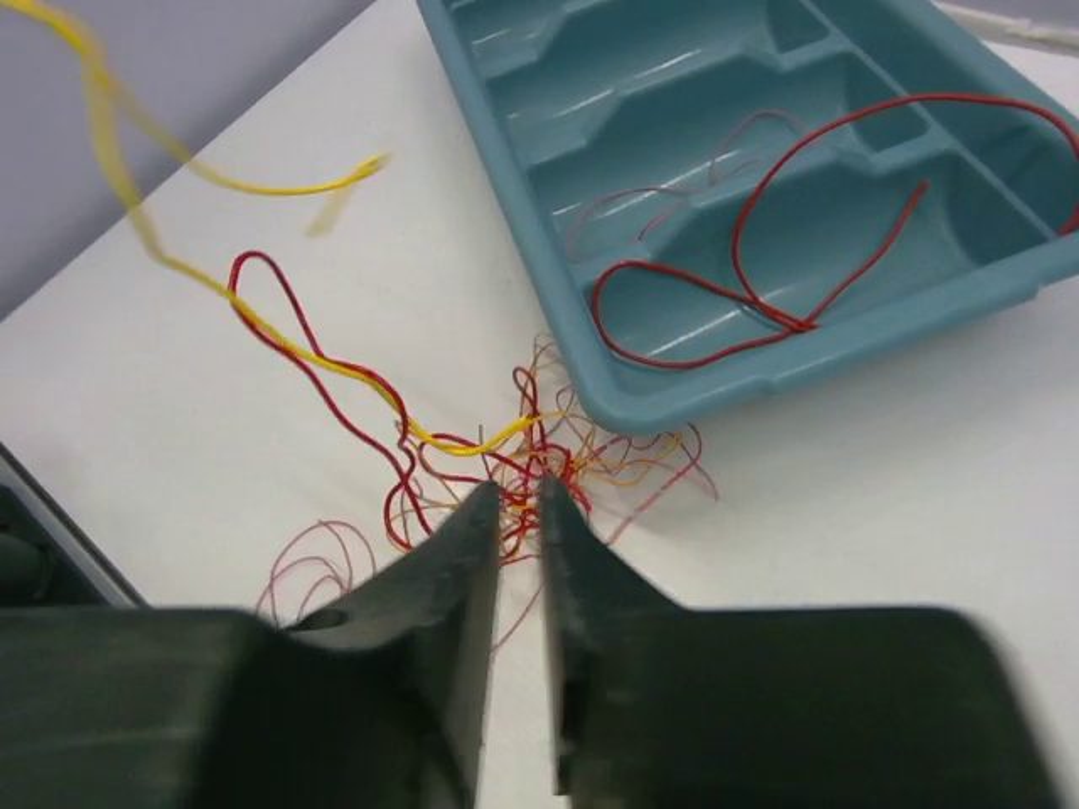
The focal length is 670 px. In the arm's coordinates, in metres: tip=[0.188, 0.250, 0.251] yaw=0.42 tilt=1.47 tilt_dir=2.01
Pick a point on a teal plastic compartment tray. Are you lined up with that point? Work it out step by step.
Teal plastic compartment tray: pixel (735, 93)
Going straight down, the gripper lands at: (625, 695)
Offset right in the image ≈ 0.117 m
Offset up in the image ≈ 0.382 m
Image right, in the arm's axes = (cos(yaw), sin(yaw)) = (cos(0.42), sin(0.42)) = (0.913, 0.408)
Image up, in the arm's axes = (-sin(yaw), cos(yaw)) = (-0.408, 0.913)
Move = offset right × image right + offset up × image up = 0.117 × (0.913, 0.408) + 0.382 × (-0.408, 0.913) = (-0.049, 0.397) m
Target = tip + move = (0.188, 0.250) + (-0.049, 0.397) = (0.139, 0.647) m
Length of the move = √((-0.049)² + 0.397²) = 0.400 m
Lined up (within 0.02 m)? 0.400 ≥ 0.02, so no
